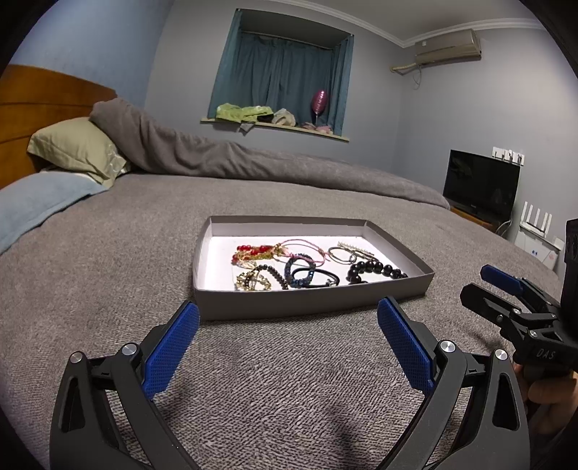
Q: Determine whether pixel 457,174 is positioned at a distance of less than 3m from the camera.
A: Yes
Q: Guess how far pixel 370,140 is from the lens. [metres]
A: 2.341m
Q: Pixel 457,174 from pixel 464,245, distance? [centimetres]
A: 146.7cm
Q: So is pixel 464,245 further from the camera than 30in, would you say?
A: No
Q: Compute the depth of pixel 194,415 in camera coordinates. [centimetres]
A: 9.6cm
